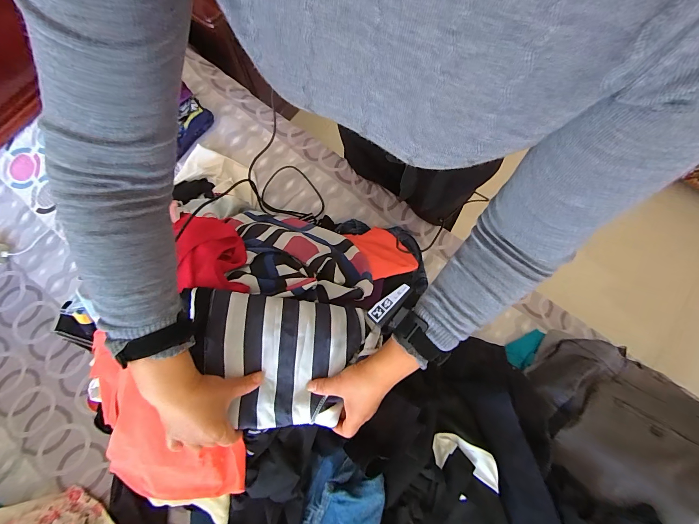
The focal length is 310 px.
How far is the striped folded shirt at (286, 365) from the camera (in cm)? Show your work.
Opposite edges: (192, 348), (363, 348)
True span ~ 23.4 cm
Span in pixels = 363 - 192 = 171 px
Distance from the camera = focal length * true span / span in pixels = 310 * 23.4 / 171 = 42.4 cm
